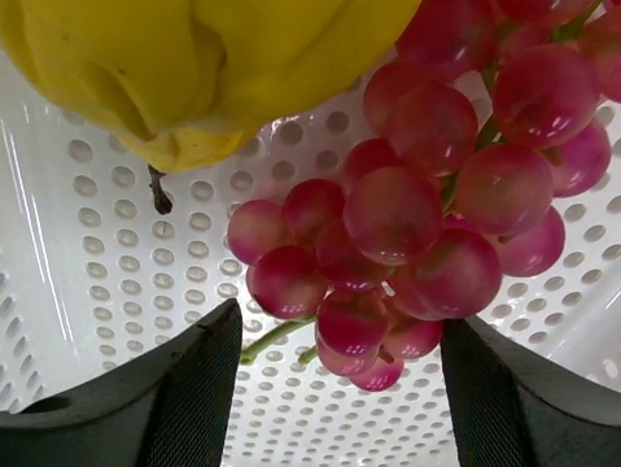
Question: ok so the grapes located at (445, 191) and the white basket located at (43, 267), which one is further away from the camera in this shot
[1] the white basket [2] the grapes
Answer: [1]

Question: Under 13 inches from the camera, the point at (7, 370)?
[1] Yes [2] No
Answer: [1]

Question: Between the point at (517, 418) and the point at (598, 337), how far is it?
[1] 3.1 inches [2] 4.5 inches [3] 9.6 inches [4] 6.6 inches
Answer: [2]

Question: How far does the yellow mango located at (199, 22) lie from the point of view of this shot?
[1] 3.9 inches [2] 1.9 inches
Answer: [2]

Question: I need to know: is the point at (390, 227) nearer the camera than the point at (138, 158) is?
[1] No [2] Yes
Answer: [2]

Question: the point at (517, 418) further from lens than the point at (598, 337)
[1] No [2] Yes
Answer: [1]

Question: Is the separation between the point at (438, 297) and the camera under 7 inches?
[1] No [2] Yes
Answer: [2]

